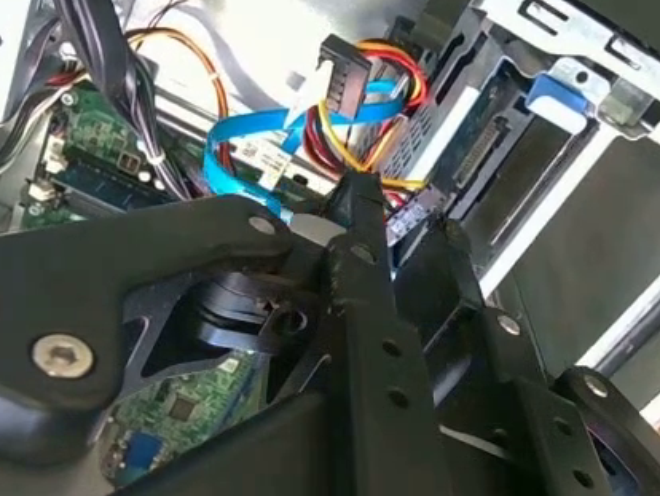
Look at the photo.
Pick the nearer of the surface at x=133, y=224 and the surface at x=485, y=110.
surface at x=133, y=224
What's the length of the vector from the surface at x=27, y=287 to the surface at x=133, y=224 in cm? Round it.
2
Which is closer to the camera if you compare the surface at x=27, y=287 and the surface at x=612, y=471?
surface at x=27, y=287
